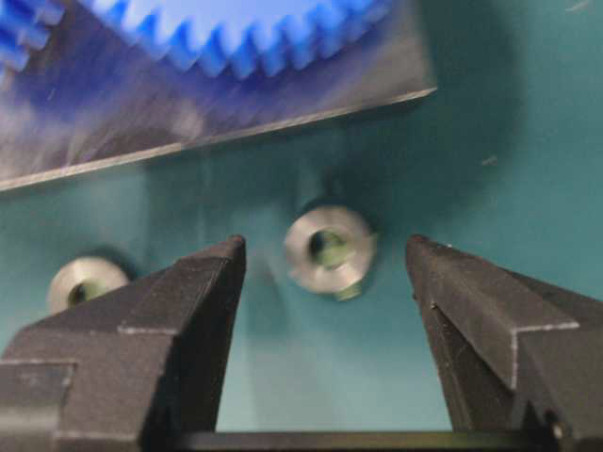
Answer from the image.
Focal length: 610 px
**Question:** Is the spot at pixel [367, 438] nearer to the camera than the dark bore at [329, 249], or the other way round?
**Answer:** spot at pixel [367, 438]

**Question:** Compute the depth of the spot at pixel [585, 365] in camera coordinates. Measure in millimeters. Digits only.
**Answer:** 79

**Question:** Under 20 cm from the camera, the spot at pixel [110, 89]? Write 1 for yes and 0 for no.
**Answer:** 1

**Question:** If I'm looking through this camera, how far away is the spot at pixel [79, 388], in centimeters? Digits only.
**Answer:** 7.5

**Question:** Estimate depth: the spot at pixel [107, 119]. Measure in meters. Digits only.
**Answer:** 0.150

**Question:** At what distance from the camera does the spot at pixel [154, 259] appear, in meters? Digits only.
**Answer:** 0.172

